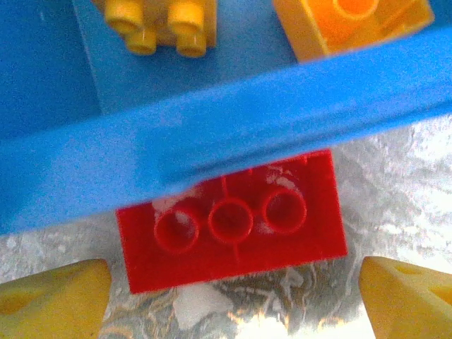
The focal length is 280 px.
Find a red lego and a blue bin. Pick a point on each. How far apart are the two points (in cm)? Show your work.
Red lego: pixel (270, 217), depth ≈ 8.3 cm
Blue bin: pixel (107, 128), depth ≈ 4.5 cm
Gap in the image plane ≈ 3.9 cm
Depth gap = 8.3 - 4.5 = 3.8 cm
Total distance = √(gap in the image plane² + depth gap²) = √(3.9² + 3.8²) = 5.4 cm
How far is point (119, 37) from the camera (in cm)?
9.7
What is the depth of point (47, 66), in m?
0.075
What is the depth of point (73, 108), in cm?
8.3
